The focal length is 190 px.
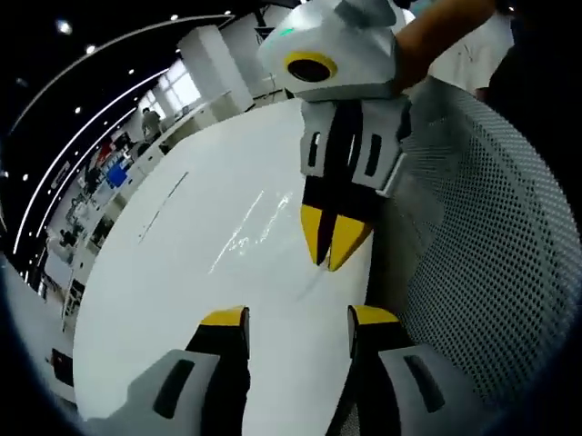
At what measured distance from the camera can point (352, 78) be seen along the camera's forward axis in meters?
0.084

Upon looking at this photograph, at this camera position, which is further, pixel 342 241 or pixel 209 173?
pixel 209 173

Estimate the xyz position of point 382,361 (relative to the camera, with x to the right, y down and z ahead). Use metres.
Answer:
(0.032, 0.052, 0.051)

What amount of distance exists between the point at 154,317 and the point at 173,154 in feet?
3.221

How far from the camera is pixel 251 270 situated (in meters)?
0.248

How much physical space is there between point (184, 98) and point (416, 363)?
5643 mm

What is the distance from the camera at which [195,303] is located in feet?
0.788

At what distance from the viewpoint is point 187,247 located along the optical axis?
32.6 centimetres

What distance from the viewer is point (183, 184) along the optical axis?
52.5cm

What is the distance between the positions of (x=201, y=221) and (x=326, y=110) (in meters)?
0.329

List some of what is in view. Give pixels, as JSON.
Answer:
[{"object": "mesh chair", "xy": [483, 254]}]

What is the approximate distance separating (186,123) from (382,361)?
3.213 meters

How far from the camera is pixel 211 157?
572mm

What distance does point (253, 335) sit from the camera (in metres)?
0.189

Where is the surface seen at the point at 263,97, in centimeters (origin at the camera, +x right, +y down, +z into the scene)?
(-78.7, -289.3, 386.6)

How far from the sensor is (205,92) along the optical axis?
323.1cm

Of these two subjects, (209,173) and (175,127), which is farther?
(175,127)

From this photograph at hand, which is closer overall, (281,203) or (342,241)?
(342,241)
